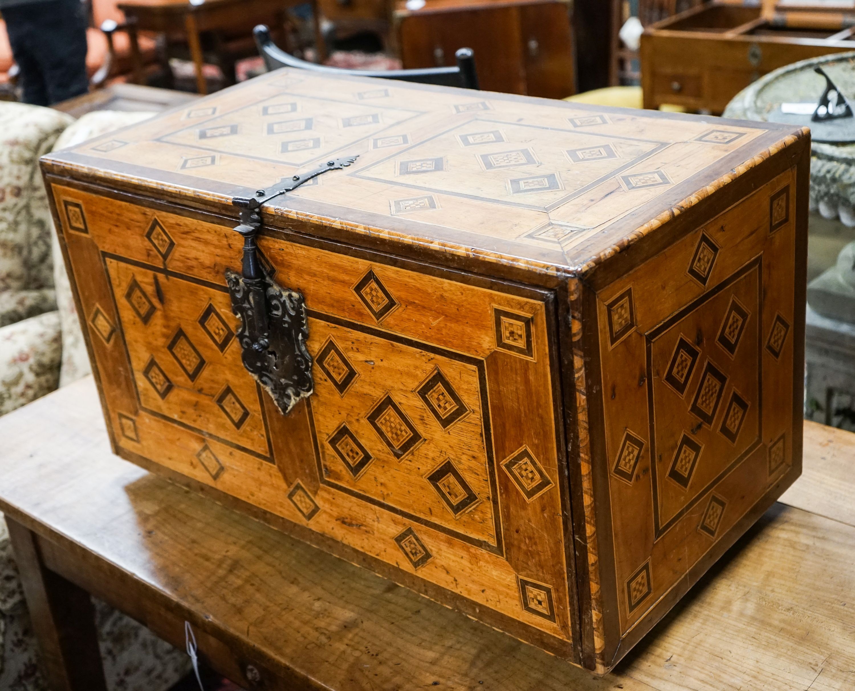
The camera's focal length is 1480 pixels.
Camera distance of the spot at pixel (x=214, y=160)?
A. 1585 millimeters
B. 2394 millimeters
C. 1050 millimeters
A. 1585 millimeters
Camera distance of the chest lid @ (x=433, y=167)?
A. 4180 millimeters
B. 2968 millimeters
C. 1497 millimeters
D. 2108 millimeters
C. 1497 millimeters
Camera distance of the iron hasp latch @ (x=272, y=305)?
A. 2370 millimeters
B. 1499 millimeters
B. 1499 millimeters
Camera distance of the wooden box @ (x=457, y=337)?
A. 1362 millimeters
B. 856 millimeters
A. 1362 millimeters
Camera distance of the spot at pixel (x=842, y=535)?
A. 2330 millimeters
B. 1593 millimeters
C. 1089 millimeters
B. 1593 millimeters
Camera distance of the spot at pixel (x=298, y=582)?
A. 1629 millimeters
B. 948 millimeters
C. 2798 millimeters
A. 1629 millimeters
